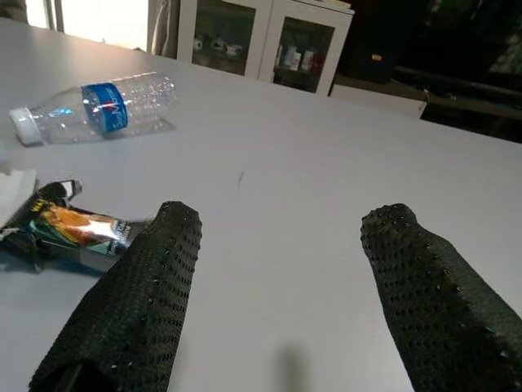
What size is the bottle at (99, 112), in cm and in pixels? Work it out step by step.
Real size ~ 15.6 cm
Edge pixels: (16, 129), (175, 98)
Size in pixels = sqrt((175 - 16)**2 + (129 - 98)**2) = 162 px
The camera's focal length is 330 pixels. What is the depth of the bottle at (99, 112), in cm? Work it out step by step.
Distance = focal length * real size / size in pixels = 330 * 15.6 / 162 = 31.8 cm
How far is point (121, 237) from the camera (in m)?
0.181
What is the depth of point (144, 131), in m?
0.359
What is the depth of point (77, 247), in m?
0.175
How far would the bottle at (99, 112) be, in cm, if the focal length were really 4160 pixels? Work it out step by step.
Distance = focal length * real size / size in pixels = 4160 * 15.6 / 162 = 400.6 cm
